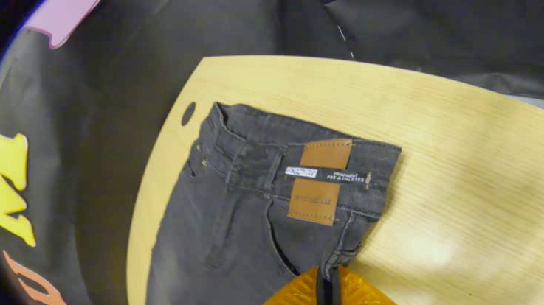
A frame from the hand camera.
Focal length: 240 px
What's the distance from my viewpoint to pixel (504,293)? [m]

roughly 0.060 metres

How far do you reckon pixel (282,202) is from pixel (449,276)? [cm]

roughly 14.8 centimetres

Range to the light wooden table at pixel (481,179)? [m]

roughly 0.099 metres

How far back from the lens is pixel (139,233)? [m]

roughly 0.526 metres

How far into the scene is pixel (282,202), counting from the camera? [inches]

roughly 7.9 inches

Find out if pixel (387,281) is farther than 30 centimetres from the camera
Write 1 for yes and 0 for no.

0

